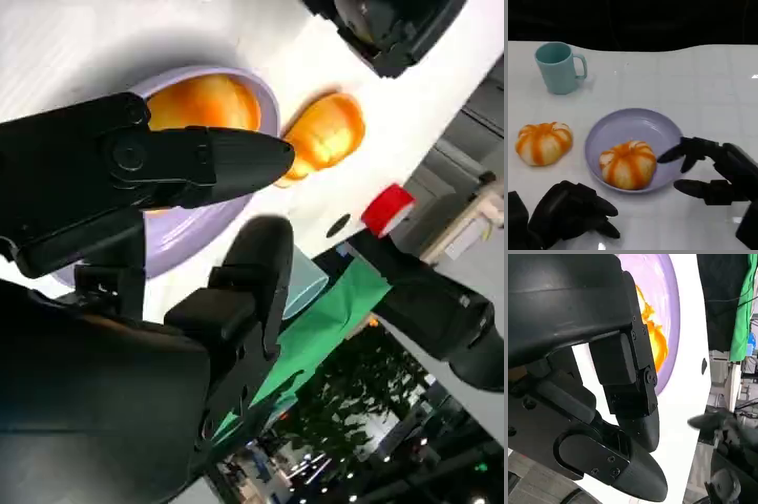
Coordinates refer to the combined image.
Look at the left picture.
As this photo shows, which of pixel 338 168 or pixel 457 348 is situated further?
pixel 457 348

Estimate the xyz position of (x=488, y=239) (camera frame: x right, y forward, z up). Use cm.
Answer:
(118.3, 215.3, 6.0)

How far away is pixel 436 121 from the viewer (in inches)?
27.14

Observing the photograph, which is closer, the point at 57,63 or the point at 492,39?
the point at 57,63

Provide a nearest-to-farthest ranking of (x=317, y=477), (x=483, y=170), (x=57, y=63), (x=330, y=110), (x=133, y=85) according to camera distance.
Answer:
1. (x=57, y=63)
2. (x=133, y=85)
3. (x=330, y=110)
4. (x=483, y=170)
5. (x=317, y=477)

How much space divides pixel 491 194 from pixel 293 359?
1.556 m

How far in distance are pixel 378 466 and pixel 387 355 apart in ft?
4.374

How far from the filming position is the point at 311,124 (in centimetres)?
37.4

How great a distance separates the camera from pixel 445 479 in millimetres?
4419

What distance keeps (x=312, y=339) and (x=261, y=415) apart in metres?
0.372

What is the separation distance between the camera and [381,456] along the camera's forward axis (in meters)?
4.669

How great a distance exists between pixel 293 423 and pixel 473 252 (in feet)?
10.301

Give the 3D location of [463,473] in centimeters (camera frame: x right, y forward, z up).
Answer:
(216.2, 434.9, -228.6)

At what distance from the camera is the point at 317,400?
178.30 inches

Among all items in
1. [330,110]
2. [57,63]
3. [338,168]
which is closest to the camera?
[57,63]

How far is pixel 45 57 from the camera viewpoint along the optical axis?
0.610ft

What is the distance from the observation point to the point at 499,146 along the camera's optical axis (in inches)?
90.52

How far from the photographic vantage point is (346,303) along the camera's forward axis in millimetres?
1133

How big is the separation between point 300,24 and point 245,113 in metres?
0.089

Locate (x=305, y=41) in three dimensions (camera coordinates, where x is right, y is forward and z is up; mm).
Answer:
(40, 313, 158)

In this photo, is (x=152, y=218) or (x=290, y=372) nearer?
(x=152, y=218)

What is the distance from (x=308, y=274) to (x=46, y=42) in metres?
0.377

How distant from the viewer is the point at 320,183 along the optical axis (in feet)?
1.775
